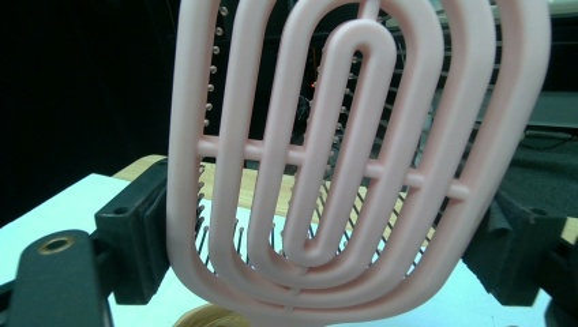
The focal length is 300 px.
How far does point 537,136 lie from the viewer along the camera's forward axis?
1.66 metres

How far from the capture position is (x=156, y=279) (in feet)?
0.24

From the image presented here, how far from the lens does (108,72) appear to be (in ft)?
3.74

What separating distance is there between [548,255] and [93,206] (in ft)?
1.45

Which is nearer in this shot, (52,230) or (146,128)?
(52,230)

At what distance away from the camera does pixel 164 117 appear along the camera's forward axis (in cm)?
128.8

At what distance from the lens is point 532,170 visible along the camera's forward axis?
144.7cm

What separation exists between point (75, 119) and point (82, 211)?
879mm

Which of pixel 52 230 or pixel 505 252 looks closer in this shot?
pixel 505 252

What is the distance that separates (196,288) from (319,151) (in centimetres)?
5.0

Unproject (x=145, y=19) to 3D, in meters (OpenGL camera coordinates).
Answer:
(-0.541, 0.542, -1.110)

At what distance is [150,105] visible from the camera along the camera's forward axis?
1265 mm

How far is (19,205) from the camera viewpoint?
36.80 inches

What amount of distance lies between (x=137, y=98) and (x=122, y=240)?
1.36m

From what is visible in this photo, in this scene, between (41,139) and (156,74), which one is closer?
(41,139)

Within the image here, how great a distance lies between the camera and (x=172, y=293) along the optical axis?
247 mm

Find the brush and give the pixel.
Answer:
(341, 169)

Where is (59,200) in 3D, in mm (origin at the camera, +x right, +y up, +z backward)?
(-314, -52, -402)
